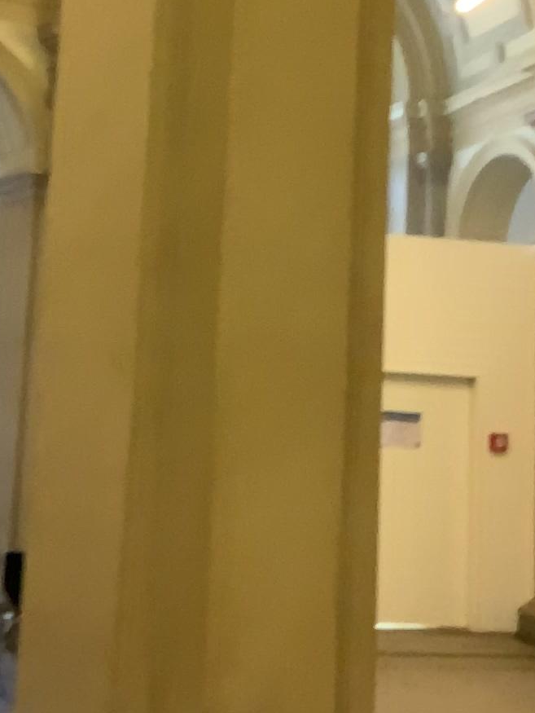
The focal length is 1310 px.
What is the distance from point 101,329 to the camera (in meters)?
4.55

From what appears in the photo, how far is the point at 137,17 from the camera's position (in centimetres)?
450

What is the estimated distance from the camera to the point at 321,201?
4.81 meters

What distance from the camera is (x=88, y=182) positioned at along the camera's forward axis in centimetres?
460

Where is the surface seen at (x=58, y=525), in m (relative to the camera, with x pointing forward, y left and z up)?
(4.59, 0.72, -0.58)

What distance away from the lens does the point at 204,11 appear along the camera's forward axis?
14.9 feet

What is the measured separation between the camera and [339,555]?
497 cm

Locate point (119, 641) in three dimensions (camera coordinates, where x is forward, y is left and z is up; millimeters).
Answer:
(4520, 501, -950)

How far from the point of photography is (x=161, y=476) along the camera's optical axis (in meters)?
4.54

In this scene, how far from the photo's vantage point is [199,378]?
452cm

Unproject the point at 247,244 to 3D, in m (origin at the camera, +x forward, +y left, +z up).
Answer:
(4.58, 0.07, 0.39)

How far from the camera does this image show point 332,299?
4.87 meters
